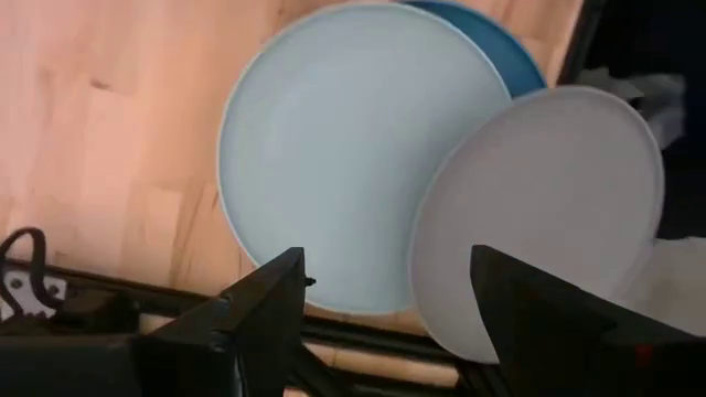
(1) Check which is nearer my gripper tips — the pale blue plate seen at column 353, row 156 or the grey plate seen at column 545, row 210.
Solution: Between the grey plate seen at column 545, row 210 and the pale blue plate seen at column 353, row 156, the end-of-arm tool is nearest to the pale blue plate.
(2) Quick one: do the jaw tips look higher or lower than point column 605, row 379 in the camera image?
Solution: The jaw tips are higher in the camera image.
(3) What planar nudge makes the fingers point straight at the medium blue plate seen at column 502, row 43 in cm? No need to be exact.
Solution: Lining the jaws up with the medium blue plate seen at column 502, row 43 requires a translation of 12 cm right and 8 cm up.
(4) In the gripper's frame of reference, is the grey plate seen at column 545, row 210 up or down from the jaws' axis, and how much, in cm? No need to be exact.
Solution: The TCP, moving up or down in the gripper's own frame to center on the grey plate seen at column 545, row 210, needs to go 7 cm down.
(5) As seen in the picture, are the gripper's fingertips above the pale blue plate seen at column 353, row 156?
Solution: No.
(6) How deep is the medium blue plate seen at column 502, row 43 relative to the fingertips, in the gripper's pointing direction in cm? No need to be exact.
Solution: The forward distance from the fingertips along the gripper's pointing direction to the medium blue plate seen at column 502, row 43 is 25 cm.
